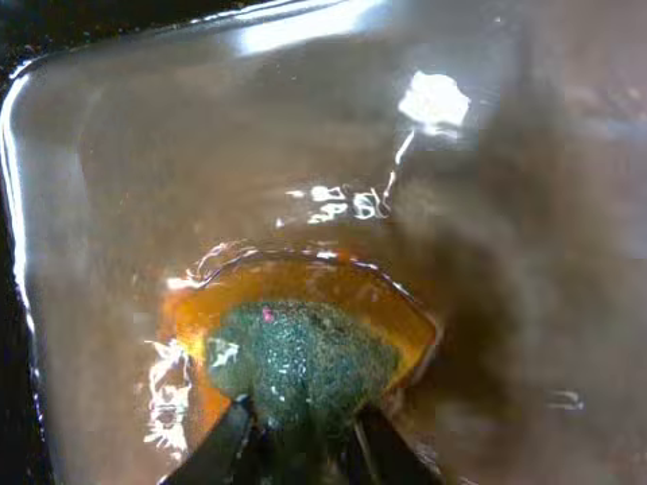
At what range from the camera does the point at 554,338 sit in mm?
86

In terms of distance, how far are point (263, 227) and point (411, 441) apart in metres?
0.05

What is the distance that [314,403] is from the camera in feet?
0.23

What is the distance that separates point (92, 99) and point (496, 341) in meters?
0.10

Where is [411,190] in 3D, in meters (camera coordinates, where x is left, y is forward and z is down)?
(-0.017, 0.087, -0.010)

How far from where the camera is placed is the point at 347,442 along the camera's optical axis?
7.0 cm

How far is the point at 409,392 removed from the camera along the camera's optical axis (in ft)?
0.30

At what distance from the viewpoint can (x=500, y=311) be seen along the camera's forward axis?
0.09 metres

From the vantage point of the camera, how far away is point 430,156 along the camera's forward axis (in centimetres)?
8.6

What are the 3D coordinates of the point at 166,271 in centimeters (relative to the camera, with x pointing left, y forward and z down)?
(3.4, 9.4, 0.6)

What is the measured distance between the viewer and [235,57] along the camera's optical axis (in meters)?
0.09

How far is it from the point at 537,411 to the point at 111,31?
0.388ft

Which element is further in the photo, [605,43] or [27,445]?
[27,445]

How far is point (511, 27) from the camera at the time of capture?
8.3 centimetres

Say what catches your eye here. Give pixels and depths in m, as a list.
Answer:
- green-topped orange sponge (306, 356): 0.074 m

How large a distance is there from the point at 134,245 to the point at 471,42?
0.264 feet

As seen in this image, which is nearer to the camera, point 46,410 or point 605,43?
point 605,43
